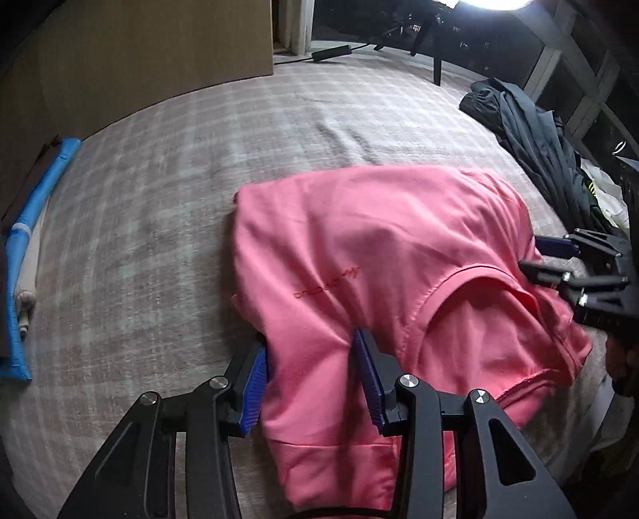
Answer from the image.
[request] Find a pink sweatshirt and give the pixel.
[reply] (380, 256)
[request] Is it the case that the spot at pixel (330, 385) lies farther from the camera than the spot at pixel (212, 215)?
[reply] No
